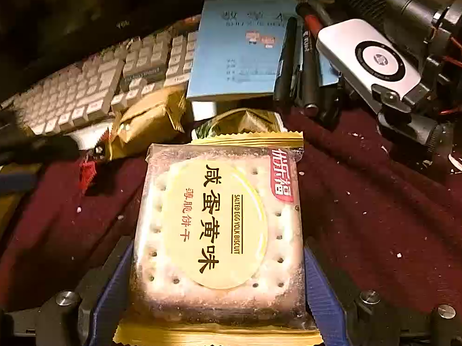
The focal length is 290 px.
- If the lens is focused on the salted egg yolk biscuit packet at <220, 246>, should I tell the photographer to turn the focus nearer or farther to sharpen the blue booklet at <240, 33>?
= farther
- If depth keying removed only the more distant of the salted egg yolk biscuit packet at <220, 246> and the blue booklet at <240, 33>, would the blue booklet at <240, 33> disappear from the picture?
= yes
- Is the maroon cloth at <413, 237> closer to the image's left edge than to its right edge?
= no
